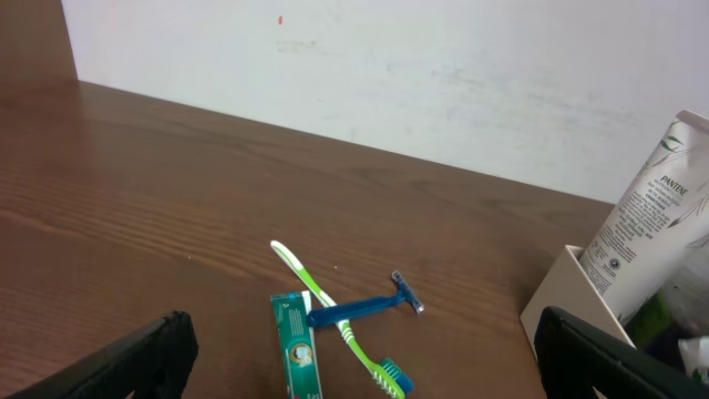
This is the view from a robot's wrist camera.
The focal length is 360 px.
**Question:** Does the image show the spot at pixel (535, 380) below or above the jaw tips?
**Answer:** below

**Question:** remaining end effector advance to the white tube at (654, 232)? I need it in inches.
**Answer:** 5.2 inches

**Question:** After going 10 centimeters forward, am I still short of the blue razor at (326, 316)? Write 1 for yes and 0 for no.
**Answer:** 1

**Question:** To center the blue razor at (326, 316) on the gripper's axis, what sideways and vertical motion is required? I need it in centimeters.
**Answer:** left by 2.4 centimeters, down by 13.8 centimeters

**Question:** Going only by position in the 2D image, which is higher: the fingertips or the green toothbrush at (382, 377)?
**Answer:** the fingertips

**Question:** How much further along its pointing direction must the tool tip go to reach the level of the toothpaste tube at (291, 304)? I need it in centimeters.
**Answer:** 15.9 centimeters

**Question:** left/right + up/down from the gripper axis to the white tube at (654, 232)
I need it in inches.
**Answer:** right by 7.8 inches, down by 2.0 inches

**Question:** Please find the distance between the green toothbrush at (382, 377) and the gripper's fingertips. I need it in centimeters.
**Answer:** 19.2 centimeters

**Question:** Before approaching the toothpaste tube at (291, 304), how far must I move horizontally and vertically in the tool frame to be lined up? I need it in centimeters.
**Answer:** left by 5.3 centimeters, down by 13.6 centimeters

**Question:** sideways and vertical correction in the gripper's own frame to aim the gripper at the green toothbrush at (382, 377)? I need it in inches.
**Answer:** right by 0.8 inches, down by 6.2 inches

